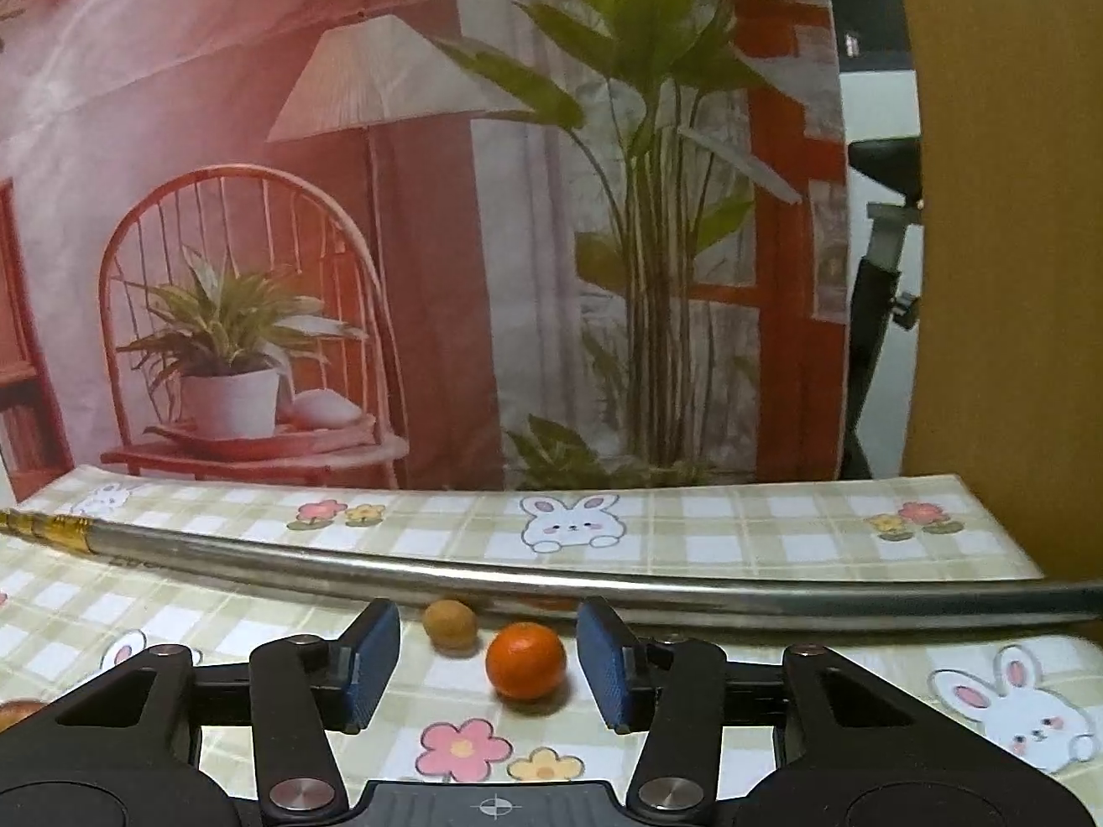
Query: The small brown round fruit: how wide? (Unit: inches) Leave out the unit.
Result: 1.3
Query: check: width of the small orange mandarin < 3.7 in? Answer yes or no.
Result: Yes.
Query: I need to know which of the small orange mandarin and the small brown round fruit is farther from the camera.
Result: small brown round fruit
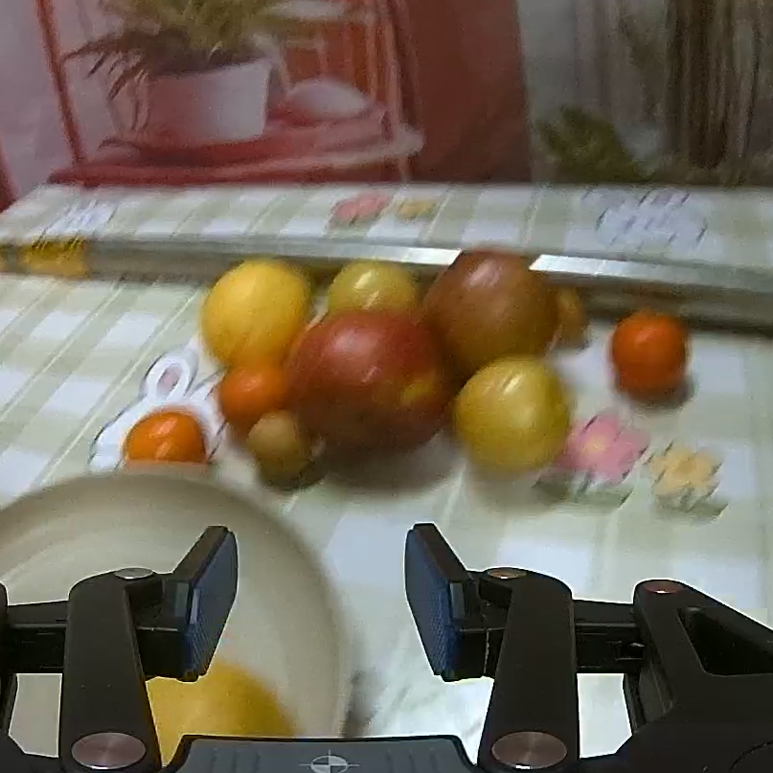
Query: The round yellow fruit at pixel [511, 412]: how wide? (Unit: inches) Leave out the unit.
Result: 2.1
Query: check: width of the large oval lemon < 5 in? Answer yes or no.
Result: Yes.
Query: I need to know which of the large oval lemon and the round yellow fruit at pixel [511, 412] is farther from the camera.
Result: large oval lemon
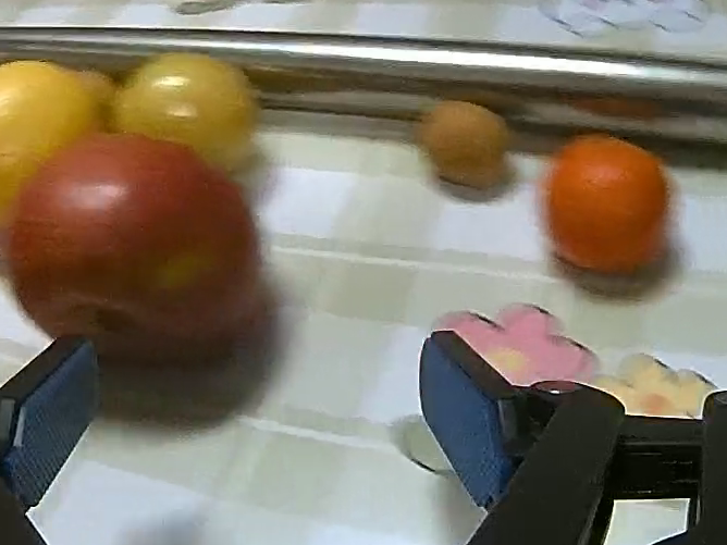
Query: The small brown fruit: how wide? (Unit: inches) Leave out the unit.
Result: 1.3
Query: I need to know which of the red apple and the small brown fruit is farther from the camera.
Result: small brown fruit
